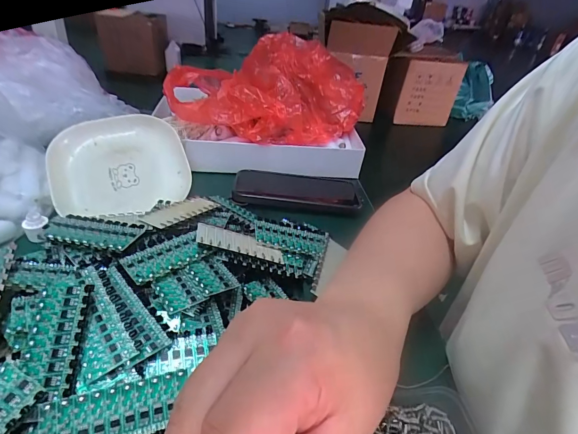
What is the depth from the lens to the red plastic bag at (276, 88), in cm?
51.0
